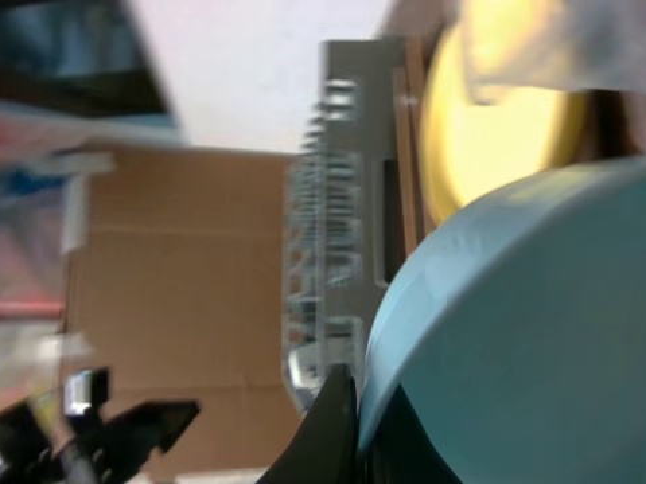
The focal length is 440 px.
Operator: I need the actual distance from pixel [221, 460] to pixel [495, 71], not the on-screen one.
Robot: Pixel [495, 71] lies at a distance from pixel [221, 460] of about 113.5 centimeters.
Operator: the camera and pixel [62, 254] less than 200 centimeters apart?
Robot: yes
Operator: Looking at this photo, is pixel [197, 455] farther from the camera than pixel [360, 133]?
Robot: yes
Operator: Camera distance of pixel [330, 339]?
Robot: The camera is separated from pixel [330, 339] by 47.2 centimeters.
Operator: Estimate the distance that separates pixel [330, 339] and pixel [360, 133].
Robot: The estimated distance from pixel [360, 133] to pixel [330, 339] is 23.7 centimeters.
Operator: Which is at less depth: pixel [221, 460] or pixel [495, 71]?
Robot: The nearer to the camera, of pixel [221, 460] and pixel [495, 71], is pixel [495, 71].
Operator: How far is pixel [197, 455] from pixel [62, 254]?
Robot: The distance of pixel [197, 455] from pixel [62, 254] is about 57.2 centimeters.
